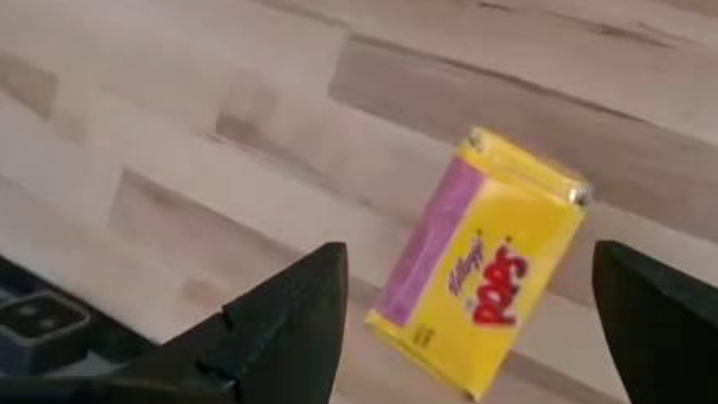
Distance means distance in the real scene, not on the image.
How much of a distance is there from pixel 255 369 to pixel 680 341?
5.7 centimetres

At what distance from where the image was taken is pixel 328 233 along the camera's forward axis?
31.2cm

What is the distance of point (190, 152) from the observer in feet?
1.136

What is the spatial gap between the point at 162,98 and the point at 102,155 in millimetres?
60

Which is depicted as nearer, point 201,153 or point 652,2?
point 652,2

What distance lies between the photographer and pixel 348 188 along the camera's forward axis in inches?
12.01

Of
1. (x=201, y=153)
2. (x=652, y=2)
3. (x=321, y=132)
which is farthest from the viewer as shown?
(x=201, y=153)

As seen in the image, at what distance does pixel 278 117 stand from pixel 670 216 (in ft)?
0.710

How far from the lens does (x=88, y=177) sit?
38.0 centimetres

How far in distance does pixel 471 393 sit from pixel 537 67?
16.5 cm

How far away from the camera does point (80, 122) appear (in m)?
0.380

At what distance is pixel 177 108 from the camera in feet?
1.142

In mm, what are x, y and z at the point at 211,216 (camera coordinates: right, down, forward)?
(-88, 8, 343)

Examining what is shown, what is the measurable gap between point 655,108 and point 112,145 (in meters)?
0.327

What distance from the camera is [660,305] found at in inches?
2.98

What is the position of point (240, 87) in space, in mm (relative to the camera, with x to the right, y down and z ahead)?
(-69, -69, 329)

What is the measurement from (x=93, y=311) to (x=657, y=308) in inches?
14.71

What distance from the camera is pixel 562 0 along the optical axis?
0.251 metres

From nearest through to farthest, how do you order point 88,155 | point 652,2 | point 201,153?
point 652,2 < point 201,153 < point 88,155

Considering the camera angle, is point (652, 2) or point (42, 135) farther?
point (42, 135)

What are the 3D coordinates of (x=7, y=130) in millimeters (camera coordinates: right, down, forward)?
(-245, -51, 407)

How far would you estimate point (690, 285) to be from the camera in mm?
78

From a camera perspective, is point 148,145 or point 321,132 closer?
point 321,132
